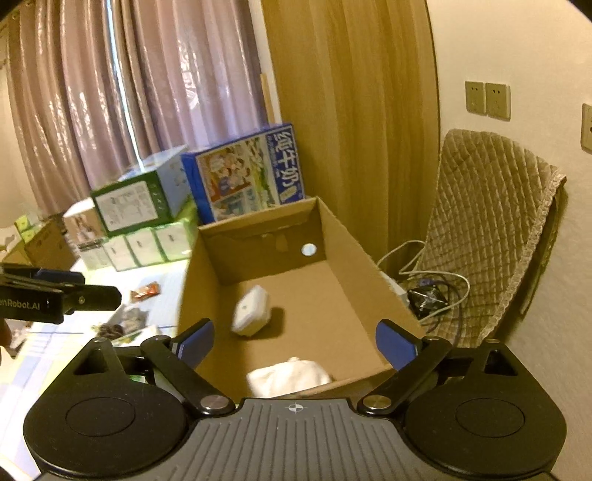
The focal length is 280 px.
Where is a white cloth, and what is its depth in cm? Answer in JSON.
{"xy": [289, 376], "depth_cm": 28.5}
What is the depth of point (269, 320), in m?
0.42
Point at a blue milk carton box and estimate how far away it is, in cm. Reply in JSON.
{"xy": [246, 172], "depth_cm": 61.8}
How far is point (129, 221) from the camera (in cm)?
56.4
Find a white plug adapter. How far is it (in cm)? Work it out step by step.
Location: (252, 309)
Edges: (232, 332), (268, 296)
Size in the image = √((268 - 232)² + (332 - 296)²) = 51 px
True size ≈ 7.4 cm
Depth = focal length × true size / size in the image = 280 × 7.4 / 51 = 40.6 cm
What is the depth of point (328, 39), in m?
0.57
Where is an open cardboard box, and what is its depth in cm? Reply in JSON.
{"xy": [344, 237], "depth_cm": 36.3}
